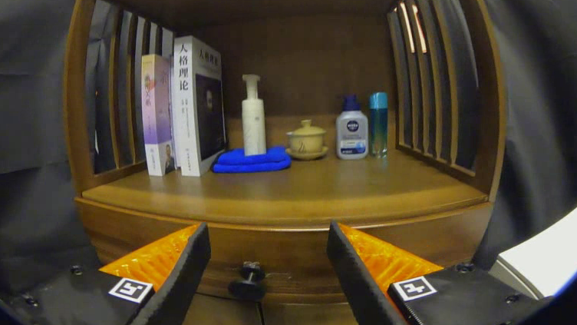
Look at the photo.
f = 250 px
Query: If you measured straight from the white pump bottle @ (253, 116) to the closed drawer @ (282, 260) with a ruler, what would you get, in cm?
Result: About 31.2 cm
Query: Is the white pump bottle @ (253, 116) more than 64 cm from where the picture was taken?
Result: No
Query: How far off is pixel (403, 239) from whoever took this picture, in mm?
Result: About 223 mm
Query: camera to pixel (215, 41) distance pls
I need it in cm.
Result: About 52.2 cm
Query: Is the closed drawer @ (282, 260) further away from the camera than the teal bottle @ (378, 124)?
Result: No
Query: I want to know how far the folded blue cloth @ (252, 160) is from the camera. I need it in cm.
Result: About 41.8 cm
